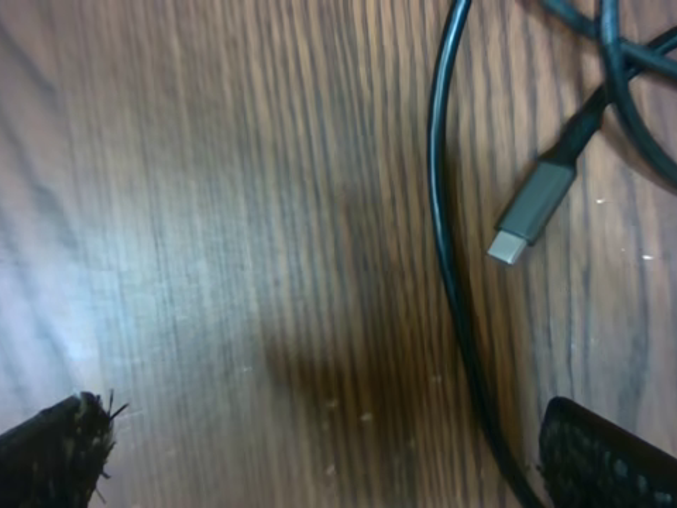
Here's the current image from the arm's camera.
Question: i need the depth for the surface at (542, 89)
Give it in inches.
Answer: 4.9

Question: How far is the surface at (446, 263) from me, looking through this camera in inches?
Answer: 5.0

Question: Give me the depth of the surface at (64, 137). Give it in inches.
Answer: 5.5

Question: Give me the direct distance from the surface at (64, 137) to the surface at (554, 402). Give it in inches.
Answer: 6.0

Question: How much is the distance from the surface at (167, 40) to the surface at (446, 263) in inches?
Answer: 4.1

Question: Depth reading at the surface at (103, 123) in inches?
Answer: 5.4

Question: Going by depth from the camera, is the surface at (554, 402) the nearer one relative to the surface at (167, 40)?
Answer: Yes

Question: How far does the camera sit from the surface at (31, 134) in inches?
Answer: 5.5

